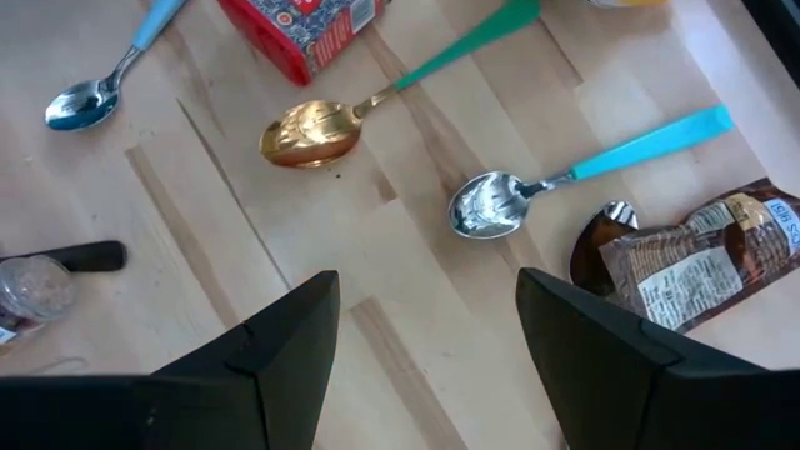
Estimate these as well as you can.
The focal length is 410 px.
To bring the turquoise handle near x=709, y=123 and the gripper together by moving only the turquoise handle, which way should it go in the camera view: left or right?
left
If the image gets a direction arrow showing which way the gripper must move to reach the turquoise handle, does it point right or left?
right
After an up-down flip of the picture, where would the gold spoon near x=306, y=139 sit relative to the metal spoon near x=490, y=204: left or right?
left
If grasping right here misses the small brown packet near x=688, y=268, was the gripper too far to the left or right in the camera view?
left
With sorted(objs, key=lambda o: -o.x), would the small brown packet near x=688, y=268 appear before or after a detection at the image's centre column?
before
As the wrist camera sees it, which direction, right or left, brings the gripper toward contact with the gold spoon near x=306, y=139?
left
